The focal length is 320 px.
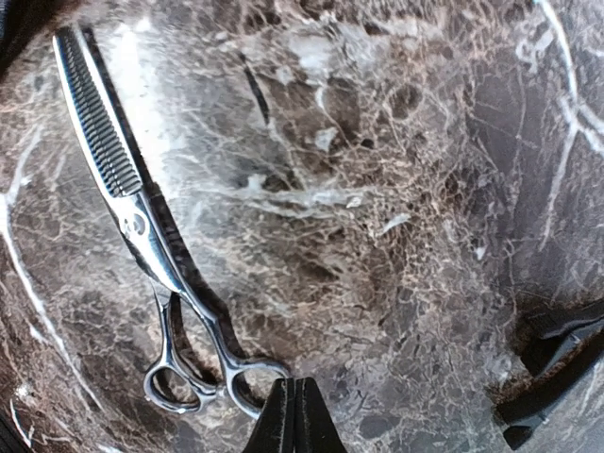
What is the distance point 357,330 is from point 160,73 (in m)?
0.099

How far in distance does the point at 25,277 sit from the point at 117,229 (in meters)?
0.058

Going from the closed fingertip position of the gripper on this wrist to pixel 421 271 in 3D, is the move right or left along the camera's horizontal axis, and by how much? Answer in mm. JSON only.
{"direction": "right", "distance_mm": 39}

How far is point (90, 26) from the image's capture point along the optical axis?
76 mm

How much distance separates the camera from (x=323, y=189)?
3.45 inches

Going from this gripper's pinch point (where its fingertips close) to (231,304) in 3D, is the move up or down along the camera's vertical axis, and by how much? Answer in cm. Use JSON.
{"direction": "up", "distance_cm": 2.8}

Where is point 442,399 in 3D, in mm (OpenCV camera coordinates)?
(59, 68, 106)

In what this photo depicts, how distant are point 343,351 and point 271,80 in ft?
0.282

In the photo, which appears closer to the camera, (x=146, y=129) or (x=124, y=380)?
(x=146, y=129)

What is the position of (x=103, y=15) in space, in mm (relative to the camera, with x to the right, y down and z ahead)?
(-61, -67, 75)

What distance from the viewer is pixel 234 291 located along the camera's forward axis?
9.7 centimetres

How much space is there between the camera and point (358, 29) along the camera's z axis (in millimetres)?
76

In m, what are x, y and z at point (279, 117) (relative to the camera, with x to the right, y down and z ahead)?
(-0.004, -0.029, 0.083)

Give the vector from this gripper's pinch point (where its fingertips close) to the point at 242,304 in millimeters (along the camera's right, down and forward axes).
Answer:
(-16, -28, 4)

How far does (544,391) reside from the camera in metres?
0.101

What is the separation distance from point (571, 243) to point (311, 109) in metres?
0.104

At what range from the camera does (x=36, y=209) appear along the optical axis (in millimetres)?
93

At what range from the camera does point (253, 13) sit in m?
0.076

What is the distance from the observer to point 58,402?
0.393 feet

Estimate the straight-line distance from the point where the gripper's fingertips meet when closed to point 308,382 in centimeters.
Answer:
1.0

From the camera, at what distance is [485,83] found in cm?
7.7

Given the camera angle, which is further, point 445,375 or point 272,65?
point 445,375

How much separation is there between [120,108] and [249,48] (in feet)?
0.139

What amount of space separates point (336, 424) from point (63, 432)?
156 mm
